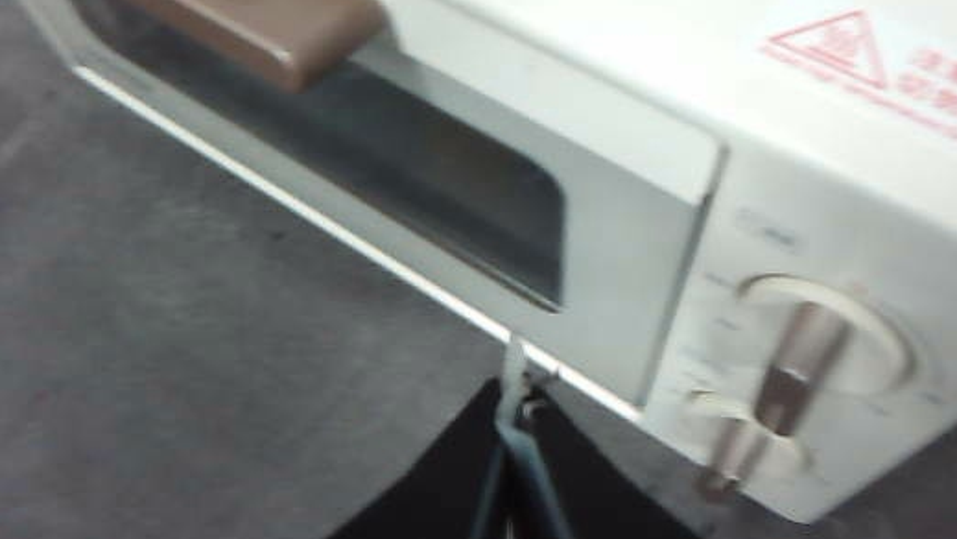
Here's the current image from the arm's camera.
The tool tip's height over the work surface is 184 millimetres.
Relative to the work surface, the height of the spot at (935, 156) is 198 millimetres.
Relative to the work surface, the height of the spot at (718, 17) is 198 millimetres.
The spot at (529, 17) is 196 millimetres above the work surface.
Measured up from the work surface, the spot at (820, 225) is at 183 millimetres.
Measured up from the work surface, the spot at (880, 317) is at 166 millimetres.
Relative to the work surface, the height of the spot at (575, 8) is 197 millimetres.
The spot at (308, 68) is 185 millimetres above the work surface.
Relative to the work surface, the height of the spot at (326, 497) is 0 millimetres.
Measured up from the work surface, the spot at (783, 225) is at 178 millimetres.
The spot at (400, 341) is 0 millimetres above the work surface.
